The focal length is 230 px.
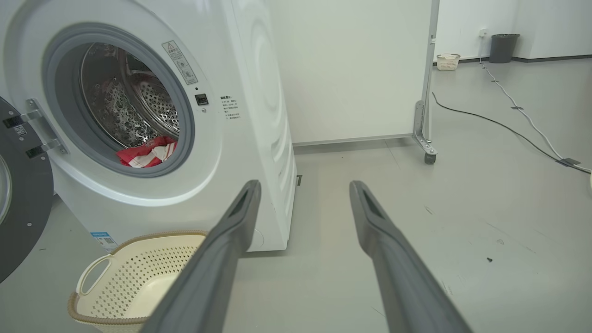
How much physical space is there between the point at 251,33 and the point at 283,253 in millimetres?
588

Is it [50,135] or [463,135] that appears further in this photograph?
[463,135]

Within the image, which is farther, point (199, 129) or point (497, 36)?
point (497, 36)

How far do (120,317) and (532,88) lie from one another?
273.6 cm

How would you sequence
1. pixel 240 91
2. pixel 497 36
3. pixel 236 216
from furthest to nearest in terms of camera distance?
pixel 497 36, pixel 240 91, pixel 236 216

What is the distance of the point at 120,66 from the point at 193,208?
0.507 m

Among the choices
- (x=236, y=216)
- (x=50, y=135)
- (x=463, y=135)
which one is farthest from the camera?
(x=463, y=135)

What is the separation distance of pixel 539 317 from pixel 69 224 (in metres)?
1.633

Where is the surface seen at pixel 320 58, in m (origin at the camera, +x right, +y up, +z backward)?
(0.102, 0.510, -0.943)

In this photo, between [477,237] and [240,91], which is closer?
[240,91]

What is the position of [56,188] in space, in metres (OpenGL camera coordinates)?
(-0.632, -0.014, -0.587)

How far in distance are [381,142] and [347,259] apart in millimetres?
814

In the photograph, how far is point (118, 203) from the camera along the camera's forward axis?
60.3 cm

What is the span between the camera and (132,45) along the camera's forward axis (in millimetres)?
410

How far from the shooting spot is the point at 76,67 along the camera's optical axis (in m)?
0.505

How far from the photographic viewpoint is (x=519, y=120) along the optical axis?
4.135ft

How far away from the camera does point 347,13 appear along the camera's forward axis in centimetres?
84.8

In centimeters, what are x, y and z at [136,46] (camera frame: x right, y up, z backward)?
(-29.0, 24.9, -41.1)

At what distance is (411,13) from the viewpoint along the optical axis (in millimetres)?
835

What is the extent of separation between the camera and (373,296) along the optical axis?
565 mm

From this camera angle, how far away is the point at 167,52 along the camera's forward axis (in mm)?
418

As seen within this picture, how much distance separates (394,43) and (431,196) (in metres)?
0.613

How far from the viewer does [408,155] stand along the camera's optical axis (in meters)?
1.114
